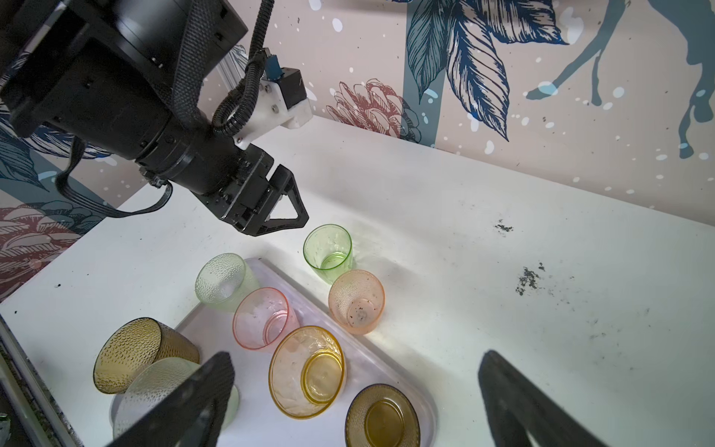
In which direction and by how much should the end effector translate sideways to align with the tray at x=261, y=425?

Left: 120 millimeters.

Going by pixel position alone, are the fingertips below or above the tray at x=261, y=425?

Above.

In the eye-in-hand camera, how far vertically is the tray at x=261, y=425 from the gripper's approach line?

Down: 280 millimeters.

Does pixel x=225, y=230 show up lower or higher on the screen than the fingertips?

Higher.

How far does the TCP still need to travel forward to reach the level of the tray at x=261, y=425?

116 millimeters.

